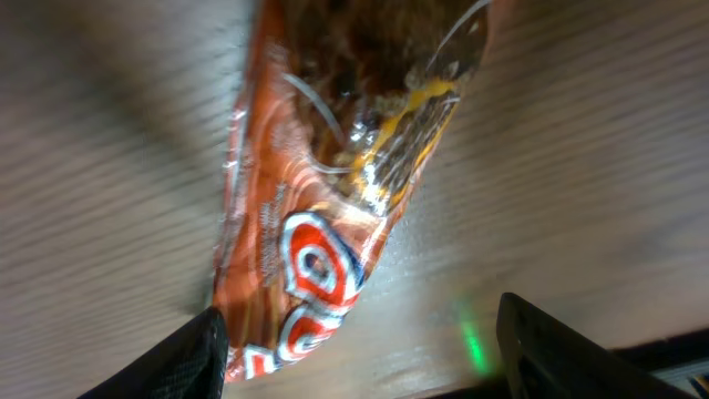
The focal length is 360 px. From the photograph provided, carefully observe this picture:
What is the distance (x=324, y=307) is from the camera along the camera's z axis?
0.321 ft

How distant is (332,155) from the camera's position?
6.7 centimetres

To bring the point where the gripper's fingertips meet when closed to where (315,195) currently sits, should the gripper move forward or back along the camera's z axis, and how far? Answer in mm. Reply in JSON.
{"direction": "back", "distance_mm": 18}

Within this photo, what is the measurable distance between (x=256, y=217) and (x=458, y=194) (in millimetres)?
64

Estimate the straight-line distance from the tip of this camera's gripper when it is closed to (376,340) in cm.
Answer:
10.9

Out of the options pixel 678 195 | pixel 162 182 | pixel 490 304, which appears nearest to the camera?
pixel 162 182

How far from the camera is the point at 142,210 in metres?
0.100

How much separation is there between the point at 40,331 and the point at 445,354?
20.6 cm

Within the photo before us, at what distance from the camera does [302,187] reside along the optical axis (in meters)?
0.077

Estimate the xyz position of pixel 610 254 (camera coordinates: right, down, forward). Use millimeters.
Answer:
(120, 26, 165)

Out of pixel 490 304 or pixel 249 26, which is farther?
pixel 490 304

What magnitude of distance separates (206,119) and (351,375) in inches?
7.85

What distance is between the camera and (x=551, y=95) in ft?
0.307

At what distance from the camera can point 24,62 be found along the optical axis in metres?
0.068

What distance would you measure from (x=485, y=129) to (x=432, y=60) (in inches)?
1.76

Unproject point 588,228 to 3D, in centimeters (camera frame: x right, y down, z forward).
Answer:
(9.7, 1.3, 14.5)

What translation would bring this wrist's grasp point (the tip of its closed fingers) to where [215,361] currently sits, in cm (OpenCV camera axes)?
(-3.3, 0.5, -0.7)

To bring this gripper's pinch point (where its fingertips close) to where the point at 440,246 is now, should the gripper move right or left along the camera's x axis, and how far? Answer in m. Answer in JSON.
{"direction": "right", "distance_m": 0.034}

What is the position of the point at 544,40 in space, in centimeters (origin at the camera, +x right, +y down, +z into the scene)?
(4.4, -3.6, 8.2)

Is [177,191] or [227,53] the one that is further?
[177,191]

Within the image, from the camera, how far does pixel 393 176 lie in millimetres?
70

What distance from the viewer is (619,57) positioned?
88mm

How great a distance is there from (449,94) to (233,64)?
0.044 m

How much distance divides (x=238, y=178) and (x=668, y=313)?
298mm

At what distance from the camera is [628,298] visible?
8.29 inches

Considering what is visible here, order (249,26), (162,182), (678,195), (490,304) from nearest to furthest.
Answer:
1. (249,26)
2. (162,182)
3. (678,195)
4. (490,304)
